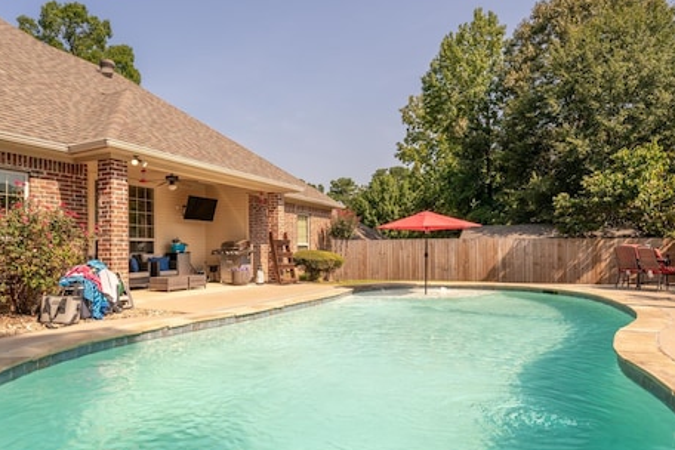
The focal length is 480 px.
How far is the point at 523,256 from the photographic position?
1621 cm

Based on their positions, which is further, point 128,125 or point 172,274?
point 172,274

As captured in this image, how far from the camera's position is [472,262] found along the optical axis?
1680 centimetres

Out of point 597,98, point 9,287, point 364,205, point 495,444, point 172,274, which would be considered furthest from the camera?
point 364,205

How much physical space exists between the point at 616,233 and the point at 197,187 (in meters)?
14.2

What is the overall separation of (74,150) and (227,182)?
429 cm

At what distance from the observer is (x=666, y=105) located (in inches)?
699

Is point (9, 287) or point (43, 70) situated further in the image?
point (43, 70)

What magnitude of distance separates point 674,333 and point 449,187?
21.5 m

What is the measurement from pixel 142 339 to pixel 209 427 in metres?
2.82

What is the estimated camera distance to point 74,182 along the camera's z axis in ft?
31.4

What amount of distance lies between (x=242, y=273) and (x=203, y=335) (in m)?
6.96

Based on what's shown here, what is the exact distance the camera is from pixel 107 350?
568cm

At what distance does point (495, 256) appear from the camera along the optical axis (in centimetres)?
1651

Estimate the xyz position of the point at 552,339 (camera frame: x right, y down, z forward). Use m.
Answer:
(3.28, 1.76, 7.38)

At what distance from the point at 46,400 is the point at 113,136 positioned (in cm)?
603

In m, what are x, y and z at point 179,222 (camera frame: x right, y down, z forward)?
(-4.73, -0.05, 14.06)

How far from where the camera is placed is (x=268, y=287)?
12.9 m

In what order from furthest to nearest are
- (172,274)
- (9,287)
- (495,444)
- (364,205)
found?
(364,205)
(172,274)
(9,287)
(495,444)

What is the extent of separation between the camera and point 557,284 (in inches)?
593

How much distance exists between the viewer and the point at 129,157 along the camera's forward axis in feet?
30.6

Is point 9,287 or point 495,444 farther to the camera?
point 9,287

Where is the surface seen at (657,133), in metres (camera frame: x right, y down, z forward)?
(11.60, -3.27, 18.00)
